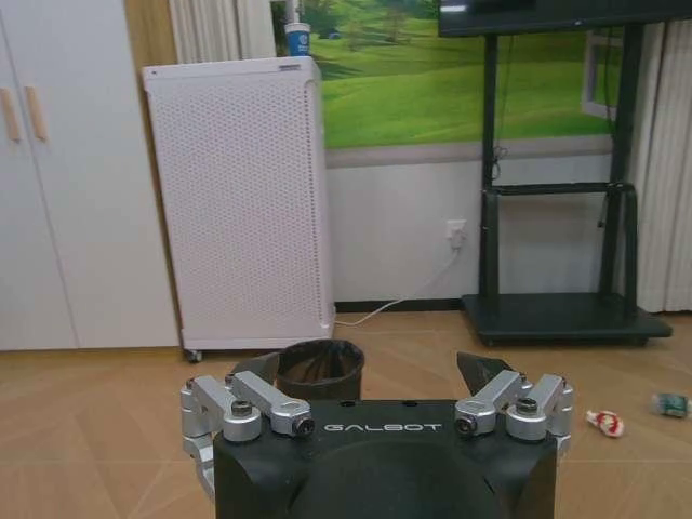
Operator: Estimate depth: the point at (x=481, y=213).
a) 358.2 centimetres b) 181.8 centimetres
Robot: b
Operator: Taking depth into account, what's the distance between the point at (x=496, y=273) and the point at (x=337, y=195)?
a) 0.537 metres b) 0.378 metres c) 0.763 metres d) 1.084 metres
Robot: c
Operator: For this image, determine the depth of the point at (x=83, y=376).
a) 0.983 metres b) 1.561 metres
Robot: b
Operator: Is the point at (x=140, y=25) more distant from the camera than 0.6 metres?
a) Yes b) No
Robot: a
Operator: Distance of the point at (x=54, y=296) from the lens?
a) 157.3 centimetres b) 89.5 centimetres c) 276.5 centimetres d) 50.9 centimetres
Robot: a
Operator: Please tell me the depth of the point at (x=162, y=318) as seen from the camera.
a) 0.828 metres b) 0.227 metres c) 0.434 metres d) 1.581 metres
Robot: d
